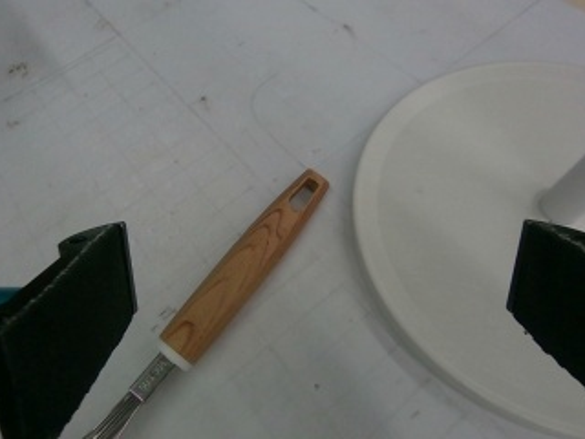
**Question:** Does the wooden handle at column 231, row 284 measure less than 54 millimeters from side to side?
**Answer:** Yep.

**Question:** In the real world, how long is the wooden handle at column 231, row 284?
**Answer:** 116 millimeters.

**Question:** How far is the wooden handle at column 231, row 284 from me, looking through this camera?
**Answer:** 189 millimeters.

